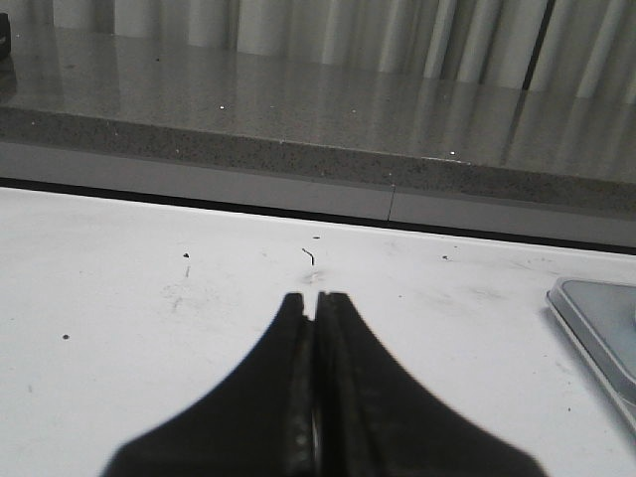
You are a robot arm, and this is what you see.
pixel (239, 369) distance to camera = 8.4 cm
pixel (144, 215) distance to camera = 55.1 cm
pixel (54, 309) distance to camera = 38.8 cm
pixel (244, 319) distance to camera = 40.5 cm
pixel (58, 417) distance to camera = 29.8 cm
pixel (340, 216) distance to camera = 59.3 cm
